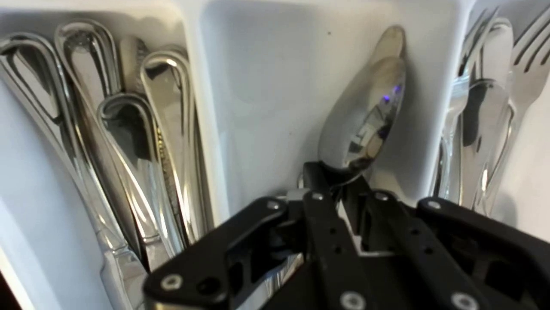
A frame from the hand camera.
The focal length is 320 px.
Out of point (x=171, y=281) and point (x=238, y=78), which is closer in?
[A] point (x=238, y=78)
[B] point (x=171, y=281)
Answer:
[B]
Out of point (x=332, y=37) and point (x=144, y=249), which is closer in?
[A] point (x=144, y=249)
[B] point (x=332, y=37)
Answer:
[B]
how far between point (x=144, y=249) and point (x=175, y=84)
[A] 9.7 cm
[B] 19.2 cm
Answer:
[A]
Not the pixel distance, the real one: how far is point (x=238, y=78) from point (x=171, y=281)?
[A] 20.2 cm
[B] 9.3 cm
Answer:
[B]
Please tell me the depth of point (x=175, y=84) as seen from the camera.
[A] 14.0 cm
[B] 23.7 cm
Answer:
[A]
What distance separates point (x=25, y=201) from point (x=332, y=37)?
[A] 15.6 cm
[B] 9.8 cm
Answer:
[A]
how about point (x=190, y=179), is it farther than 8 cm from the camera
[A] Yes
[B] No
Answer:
[A]
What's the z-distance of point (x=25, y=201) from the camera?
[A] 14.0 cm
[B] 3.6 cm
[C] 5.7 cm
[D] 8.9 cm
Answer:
[A]
